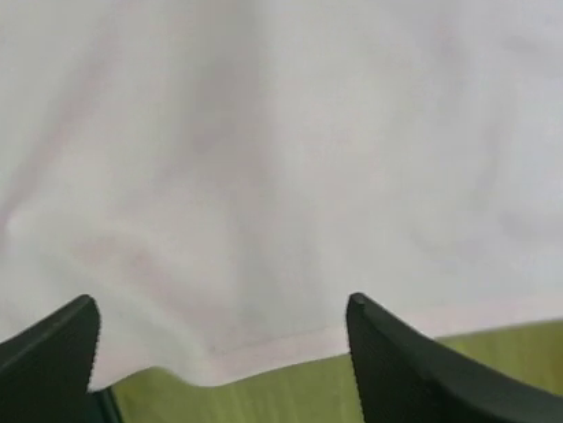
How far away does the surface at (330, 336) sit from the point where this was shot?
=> 28.3 cm.
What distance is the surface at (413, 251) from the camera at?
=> 26.8 cm.
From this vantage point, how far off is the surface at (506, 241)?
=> 26.8 cm.
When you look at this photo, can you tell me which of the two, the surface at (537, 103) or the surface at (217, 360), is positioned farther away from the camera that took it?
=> The surface at (217, 360).
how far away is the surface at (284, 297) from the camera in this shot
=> 27.4 cm.
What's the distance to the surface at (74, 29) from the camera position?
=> 22.4 cm.
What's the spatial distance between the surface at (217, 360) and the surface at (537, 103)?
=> 19.9 cm.
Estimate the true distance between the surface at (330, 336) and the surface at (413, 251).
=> 6.2 cm.
